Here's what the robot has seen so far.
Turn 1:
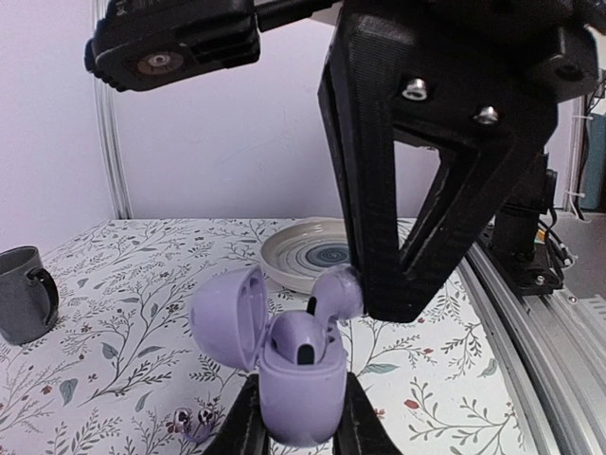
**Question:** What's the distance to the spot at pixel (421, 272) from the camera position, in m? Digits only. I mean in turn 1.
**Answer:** 0.085

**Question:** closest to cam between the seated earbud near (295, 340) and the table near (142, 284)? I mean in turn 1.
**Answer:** seated earbud

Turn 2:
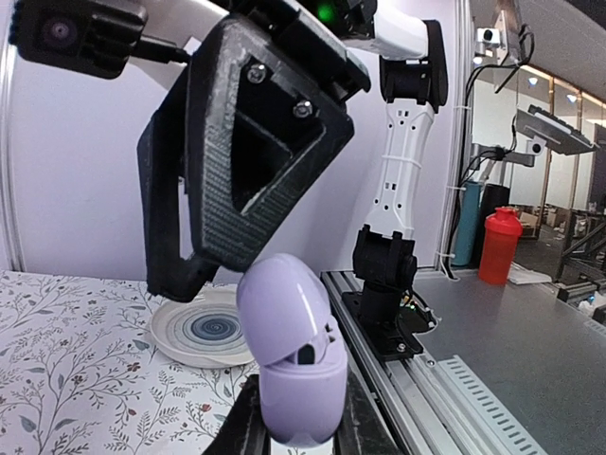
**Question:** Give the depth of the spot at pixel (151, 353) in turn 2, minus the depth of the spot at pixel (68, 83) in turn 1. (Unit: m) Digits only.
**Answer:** -0.154

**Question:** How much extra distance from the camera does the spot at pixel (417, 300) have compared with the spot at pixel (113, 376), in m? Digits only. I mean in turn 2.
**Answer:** 0.230

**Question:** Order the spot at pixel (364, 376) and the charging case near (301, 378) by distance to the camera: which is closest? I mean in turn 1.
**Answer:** charging case near (301, 378)

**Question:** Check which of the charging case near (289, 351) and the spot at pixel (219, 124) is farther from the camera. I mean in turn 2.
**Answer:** spot at pixel (219, 124)

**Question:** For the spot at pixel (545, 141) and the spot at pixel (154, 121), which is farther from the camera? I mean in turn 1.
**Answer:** spot at pixel (154, 121)

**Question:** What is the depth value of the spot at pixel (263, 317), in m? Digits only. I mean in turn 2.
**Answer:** 0.069

